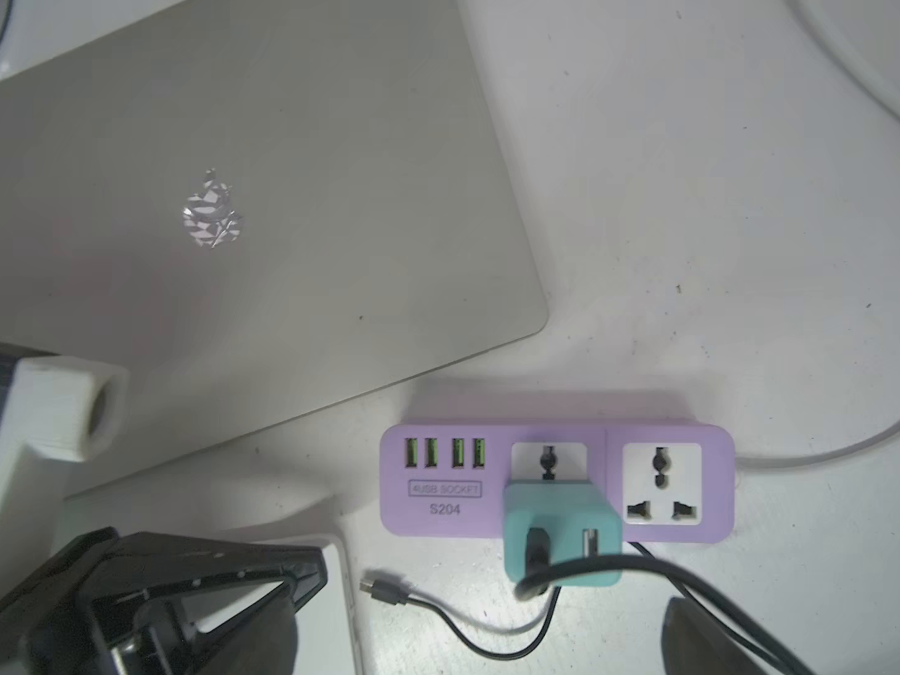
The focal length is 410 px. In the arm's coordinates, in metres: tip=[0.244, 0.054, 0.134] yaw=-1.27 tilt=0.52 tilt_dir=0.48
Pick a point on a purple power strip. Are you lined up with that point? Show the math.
Purple power strip: pixel (445, 477)
Spot straight below the gripper: (465, 513)
Gap right in the image ≈ -0.009 m
Gap up in the image ≈ 0.014 m
Image right, in the arm's axes = (cos(yaw), sin(yaw)) = (cos(-1.27), sin(-1.27)) = (0.296, -0.955)
Image up, in the arm's axes = (-sin(yaw), cos(yaw)) = (0.955, 0.296)
Move = gap right × image right + gap up × image up = -0.009 × (0.296, -0.955) + 0.014 × (0.955, 0.296) = (0.011, 0.013) m
New position = tip + move = (0.244, 0.054) + (0.011, 0.013) = (0.255, 0.067) m
Distance to move = √(0.011² + 0.013²) = 0.017 m
Lined up (within 0.02 m)? 0.017 < 0.02, so yes
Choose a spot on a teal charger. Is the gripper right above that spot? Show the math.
Teal charger: pixel (561, 534)
Spot straight below the gripper: (465, 513)
Gap right in the image ≈ 0.033 m
Gap up in the image ≈ 0.006 m, after correcting for the viewing angle (in raw pixels, the point is below the landing spot)
Image right, in the arm's axes = (cos(yaw), sin(yaw)) = (cos(-1.27), sin(-1.27)) = (0.296, -0.955)
Image up, in the arm's axes = (-sin(yaw), cos(yaw)) = (0.955, 0.296)
Move = gap right × image right + gap up × image up = 0.033 × (0.296, -0.955) + 0.006 × (0.955, 0.296) = (0.015, -0.030) m
New position = tip + move = (0.244, 0.054) + (0.015, -0.030) = (0.259, 0.024) m
Distance to move = √(0.015² + (-0.030)²) = 0.034 m
Lined up (within 0.02 m)? 0.034 ≥ 0.02, so no
